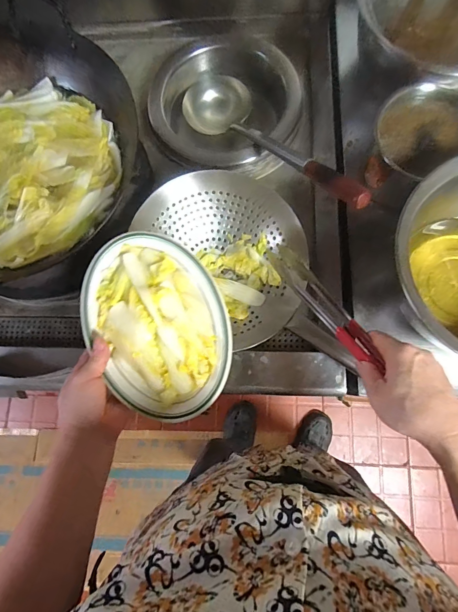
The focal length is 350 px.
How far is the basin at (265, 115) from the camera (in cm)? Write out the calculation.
Edges: (147, 102), (303, 102)
Real size ≈ 31.2 cm
Size in pixels = 303 - 147 = 156 px
Distance from the camera = focal length * real size / size in pixels = 350 * 31.2 / 156 = 70.0 cm
